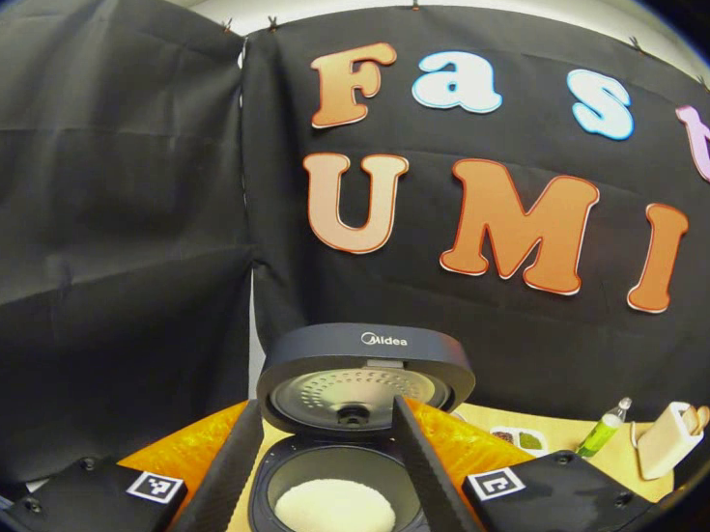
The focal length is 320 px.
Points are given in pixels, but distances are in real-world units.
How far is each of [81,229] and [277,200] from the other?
0.67 meters

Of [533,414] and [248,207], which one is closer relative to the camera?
[533,414]

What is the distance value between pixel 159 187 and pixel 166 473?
83.9cm

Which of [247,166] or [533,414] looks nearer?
[533,414]

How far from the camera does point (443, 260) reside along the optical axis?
0.75m

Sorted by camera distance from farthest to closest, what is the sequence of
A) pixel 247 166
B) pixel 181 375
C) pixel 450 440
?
pixel 247 166 > pixel 181 375 > pixel 450 440

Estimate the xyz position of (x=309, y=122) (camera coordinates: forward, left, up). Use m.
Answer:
(0.888, 0.135, 0.528)

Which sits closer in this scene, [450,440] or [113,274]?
[450,440]

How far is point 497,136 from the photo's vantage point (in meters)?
0.64

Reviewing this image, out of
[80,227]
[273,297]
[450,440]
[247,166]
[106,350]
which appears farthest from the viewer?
[273,297]

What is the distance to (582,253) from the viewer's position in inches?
23.02

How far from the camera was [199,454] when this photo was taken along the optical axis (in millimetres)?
81

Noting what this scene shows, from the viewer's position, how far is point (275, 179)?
1.02 metres

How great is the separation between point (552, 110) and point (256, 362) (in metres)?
1.55

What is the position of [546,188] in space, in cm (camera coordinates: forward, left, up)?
(60.6, -45.5, 20.4)

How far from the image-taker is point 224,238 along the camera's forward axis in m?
0.97

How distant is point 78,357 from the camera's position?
0.47 metres

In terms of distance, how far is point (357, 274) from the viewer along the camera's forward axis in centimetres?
89.1

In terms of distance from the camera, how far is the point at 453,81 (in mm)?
663

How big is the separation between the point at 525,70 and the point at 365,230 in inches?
27.96

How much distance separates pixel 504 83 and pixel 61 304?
1212 mm

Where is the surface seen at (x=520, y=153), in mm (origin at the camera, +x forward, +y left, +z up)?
(624, -406, 306)

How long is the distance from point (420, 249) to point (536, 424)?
617 mm
